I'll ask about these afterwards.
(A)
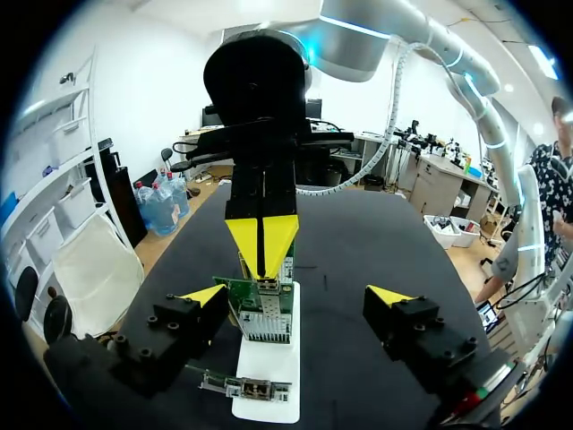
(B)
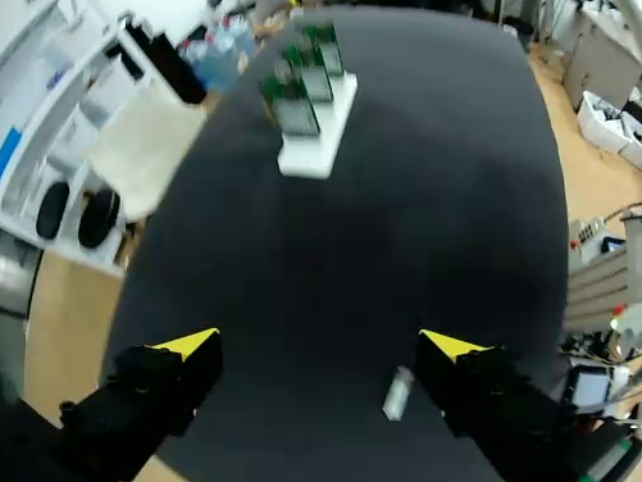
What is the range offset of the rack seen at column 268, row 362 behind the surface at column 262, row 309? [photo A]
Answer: Roughly 3.1 cm
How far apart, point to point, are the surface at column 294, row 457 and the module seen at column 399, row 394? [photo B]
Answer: Roughly 15.1 cm
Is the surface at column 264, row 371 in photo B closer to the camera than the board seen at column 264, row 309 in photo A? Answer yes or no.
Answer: No
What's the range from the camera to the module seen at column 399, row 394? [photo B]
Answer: Roughly 25.2 cm
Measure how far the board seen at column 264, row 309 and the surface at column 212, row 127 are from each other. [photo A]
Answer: Roughly 310.3 cm
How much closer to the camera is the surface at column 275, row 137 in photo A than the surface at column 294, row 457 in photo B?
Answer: 11.4 cm
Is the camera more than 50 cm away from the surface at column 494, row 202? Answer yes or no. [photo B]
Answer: No
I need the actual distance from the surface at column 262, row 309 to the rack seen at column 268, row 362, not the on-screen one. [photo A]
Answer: Roughly 10.4 cm
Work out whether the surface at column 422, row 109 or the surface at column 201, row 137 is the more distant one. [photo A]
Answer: The surface at column 422, row 109
